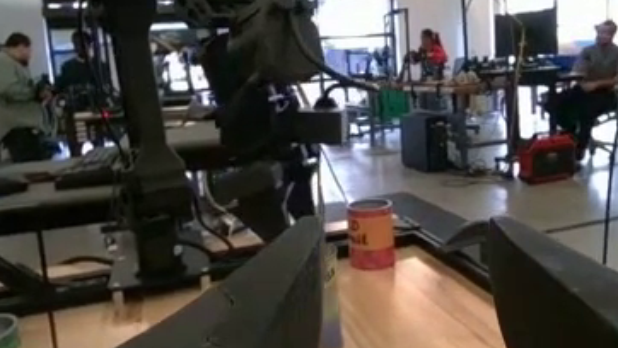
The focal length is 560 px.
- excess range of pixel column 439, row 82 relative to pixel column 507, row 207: 1.23m
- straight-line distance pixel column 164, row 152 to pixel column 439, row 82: 4.71m
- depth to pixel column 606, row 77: 4.36m
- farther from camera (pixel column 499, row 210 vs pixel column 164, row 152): Pixel column 499, row 210
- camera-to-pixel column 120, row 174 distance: 0.72m
